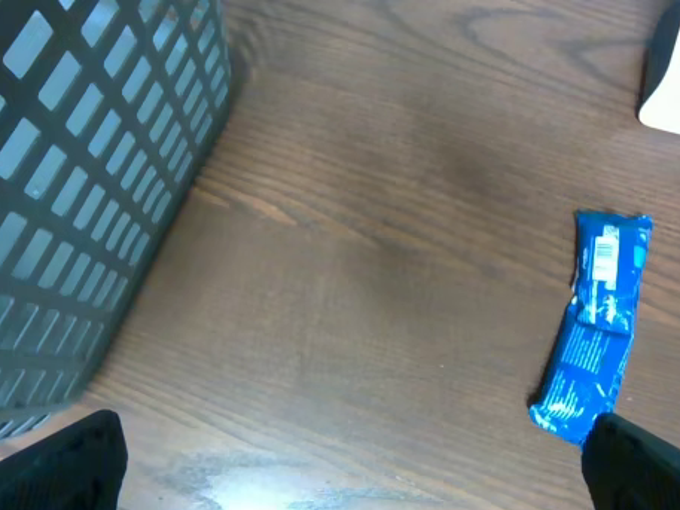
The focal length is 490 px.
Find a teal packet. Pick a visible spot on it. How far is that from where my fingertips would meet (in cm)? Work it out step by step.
Where the fingertips would meet: pixel (347, 440), depth: about 9.5 cm
Teal packet: pixel (597, 329), depth: about 37.6 cm
Forward = object depth - fingertip depth = 37.6 - 9.5 = 28.1 cm
Right of the fingertips: about 19.3 cm
Down from the fingertips: about 1.3 cm
Straight-line distance = sqrt(forward^2 + right^2 + down^2) = sqrt(28.1^2 + 19.3^2 + 1.3^2) = 34.1 cm
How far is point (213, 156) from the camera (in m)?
0.442
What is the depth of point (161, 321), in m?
0.401
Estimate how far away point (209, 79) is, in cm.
36.5
